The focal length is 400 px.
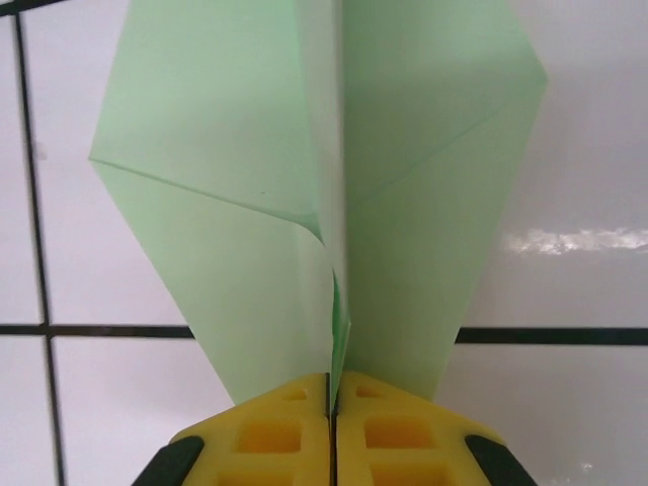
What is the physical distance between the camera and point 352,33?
9.3 cm

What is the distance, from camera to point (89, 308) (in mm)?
121

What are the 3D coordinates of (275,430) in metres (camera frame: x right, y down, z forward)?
(-0.008, 0.033, 0.071)

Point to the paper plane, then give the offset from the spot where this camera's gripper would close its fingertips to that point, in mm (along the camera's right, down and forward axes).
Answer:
(324, 182), offset (-2, -50, 5)

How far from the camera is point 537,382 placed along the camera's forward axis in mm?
90

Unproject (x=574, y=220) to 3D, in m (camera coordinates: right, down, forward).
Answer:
(0.054, -0.006, 0.086)

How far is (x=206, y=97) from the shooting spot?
10.5 centimetres

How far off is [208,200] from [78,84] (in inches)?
2.21

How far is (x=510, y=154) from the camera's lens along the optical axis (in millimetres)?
87

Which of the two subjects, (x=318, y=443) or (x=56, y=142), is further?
(x=56, y=142)

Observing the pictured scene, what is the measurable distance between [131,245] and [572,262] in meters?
0.114

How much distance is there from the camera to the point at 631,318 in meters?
0.084

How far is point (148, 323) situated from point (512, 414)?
0.099 metres

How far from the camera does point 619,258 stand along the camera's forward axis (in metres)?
0.084

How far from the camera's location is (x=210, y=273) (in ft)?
0.352

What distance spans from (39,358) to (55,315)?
0.016 metres

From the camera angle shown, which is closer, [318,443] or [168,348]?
[318,443]
